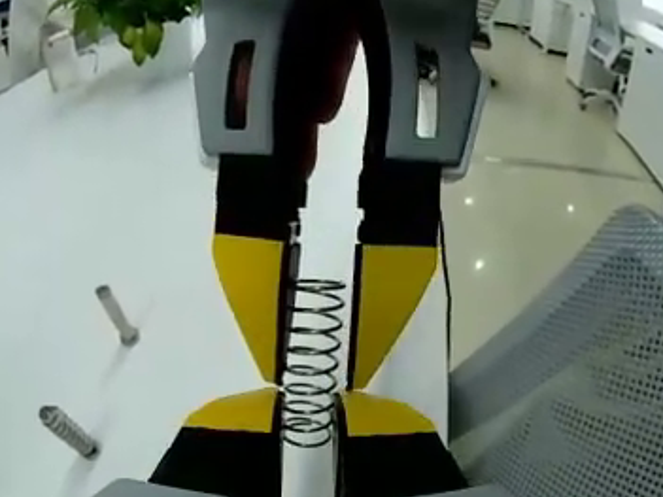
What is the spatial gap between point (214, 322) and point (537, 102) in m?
3.164

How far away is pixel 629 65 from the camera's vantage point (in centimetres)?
197.6

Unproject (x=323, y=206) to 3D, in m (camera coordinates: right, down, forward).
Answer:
(-0.008, -0.042, 0.406)

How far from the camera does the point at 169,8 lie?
61.9cm

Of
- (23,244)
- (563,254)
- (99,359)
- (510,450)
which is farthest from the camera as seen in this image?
(563,254)

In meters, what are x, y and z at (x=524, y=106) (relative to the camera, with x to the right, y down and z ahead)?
(1.461, -1.026, 2.613)

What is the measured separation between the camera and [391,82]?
10.1 cm

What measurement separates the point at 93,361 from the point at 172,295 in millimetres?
89

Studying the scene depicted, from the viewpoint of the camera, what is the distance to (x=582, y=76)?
8.550 feet

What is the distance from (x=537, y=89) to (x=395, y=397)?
11.369 feet

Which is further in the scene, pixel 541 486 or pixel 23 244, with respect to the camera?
pixel 23 244

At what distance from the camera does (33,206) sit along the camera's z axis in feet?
1.352

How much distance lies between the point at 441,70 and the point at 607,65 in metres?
2.988

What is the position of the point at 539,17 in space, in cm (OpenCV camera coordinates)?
(251.4, -264.3, 368.4)

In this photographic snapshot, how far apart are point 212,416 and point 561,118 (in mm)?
3126

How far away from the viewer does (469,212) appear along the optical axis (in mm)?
1714

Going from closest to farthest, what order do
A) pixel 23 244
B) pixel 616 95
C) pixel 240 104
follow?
pixel 240 104
pixel 23 244
pixel 616 95

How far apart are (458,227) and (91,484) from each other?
5.342ft

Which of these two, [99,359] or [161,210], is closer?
[99,359]

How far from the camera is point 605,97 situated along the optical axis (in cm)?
253.4

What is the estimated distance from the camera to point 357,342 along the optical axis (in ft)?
0.365

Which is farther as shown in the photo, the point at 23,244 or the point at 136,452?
the point at 23,244

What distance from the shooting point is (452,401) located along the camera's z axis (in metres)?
0.261
